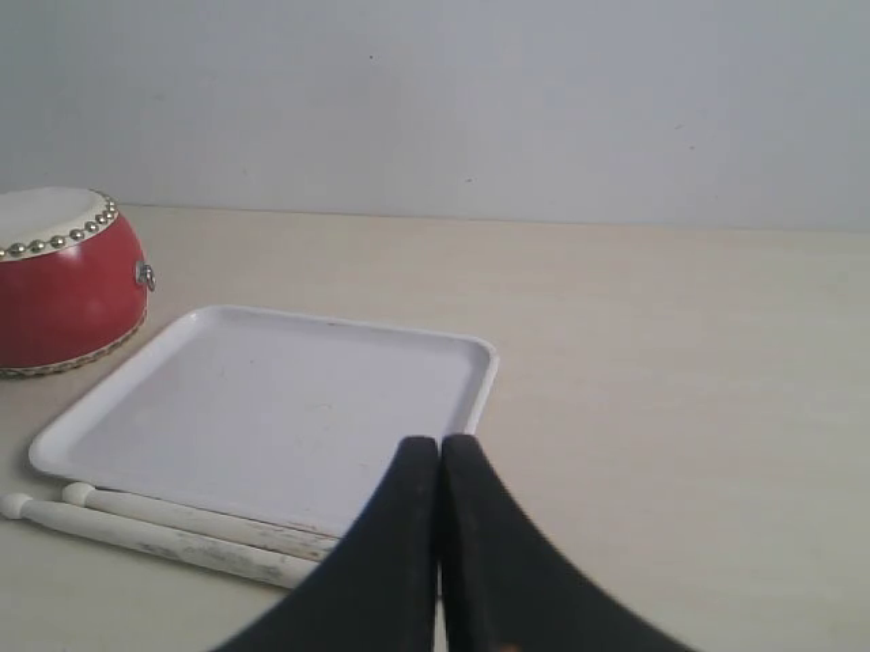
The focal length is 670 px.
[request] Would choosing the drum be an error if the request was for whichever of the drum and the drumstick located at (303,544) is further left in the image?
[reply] no
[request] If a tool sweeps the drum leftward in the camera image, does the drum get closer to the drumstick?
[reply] no
